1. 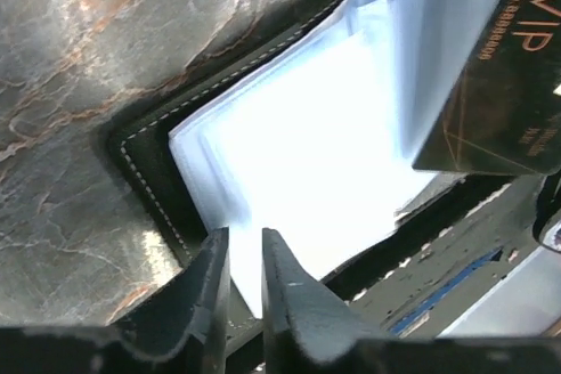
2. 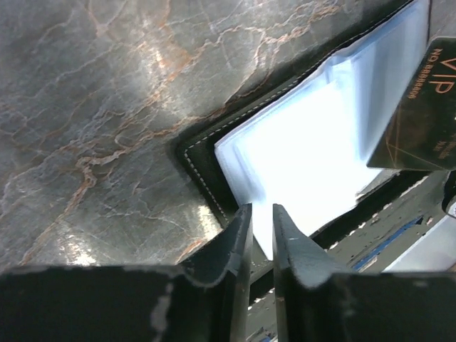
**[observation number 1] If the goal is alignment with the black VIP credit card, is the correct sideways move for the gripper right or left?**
right

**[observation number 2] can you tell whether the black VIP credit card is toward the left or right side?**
right

